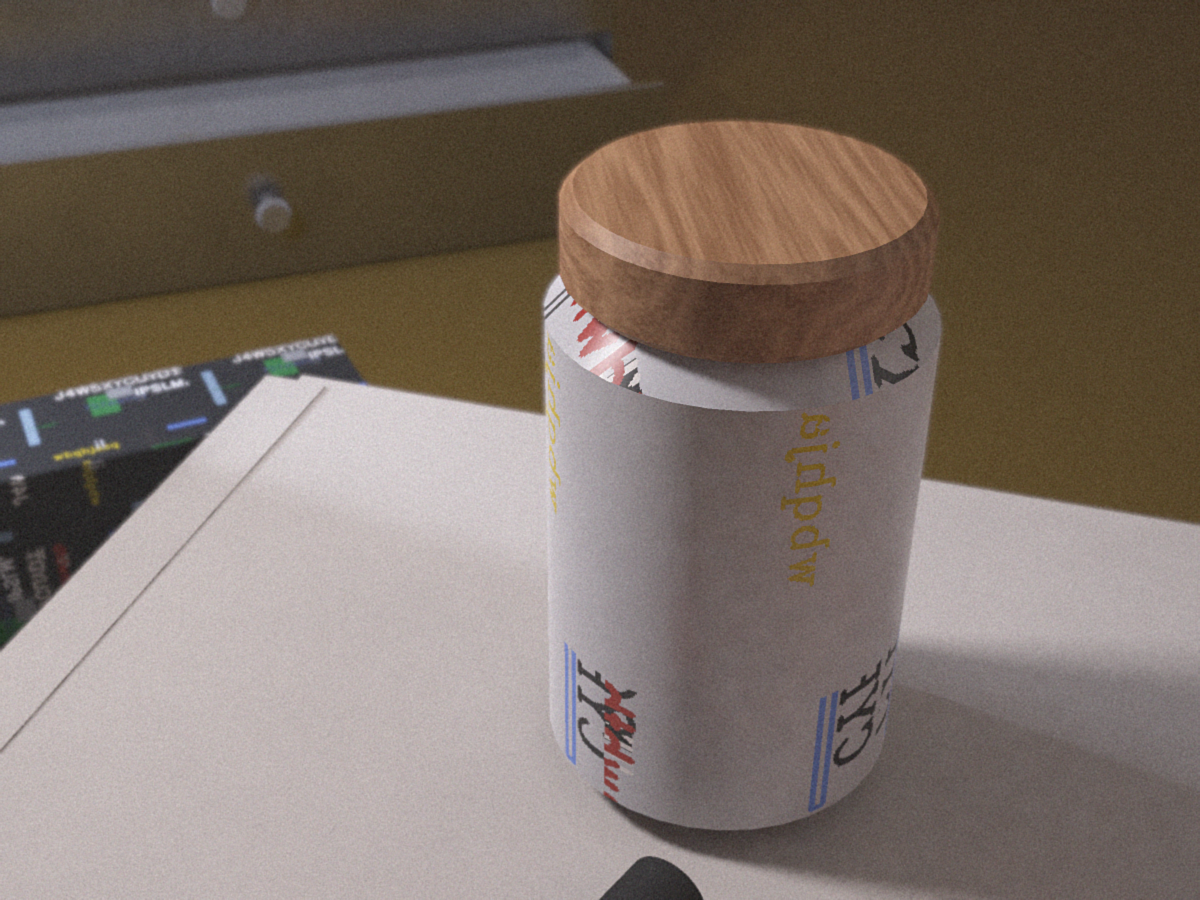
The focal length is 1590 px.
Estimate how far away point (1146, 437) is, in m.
1.148
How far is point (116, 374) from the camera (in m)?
1.214
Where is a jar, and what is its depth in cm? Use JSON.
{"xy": [734, 463], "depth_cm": 22.1}
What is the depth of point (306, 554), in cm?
33.3
